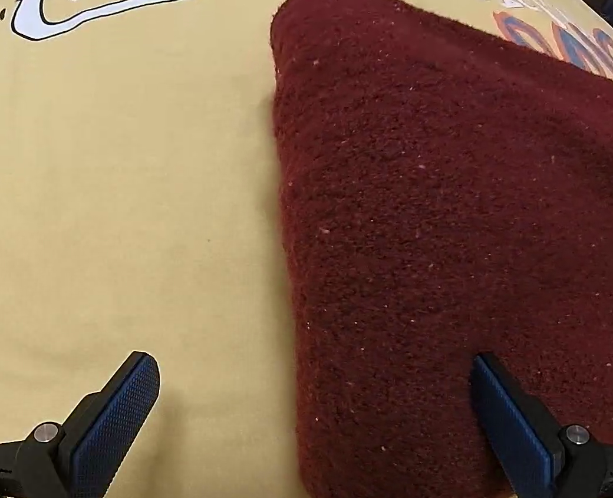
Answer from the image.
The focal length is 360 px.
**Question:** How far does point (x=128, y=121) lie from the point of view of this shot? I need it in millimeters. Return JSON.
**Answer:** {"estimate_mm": 196}

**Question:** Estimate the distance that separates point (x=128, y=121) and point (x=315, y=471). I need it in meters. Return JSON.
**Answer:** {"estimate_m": 0.211}

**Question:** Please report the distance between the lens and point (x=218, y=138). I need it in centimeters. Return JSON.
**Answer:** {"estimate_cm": 19.4}

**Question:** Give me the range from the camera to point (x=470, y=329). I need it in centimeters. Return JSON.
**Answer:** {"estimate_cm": 10.2}

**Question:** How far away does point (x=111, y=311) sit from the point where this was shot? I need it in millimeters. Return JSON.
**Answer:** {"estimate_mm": 153}

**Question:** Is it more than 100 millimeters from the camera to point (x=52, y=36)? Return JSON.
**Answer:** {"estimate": true}

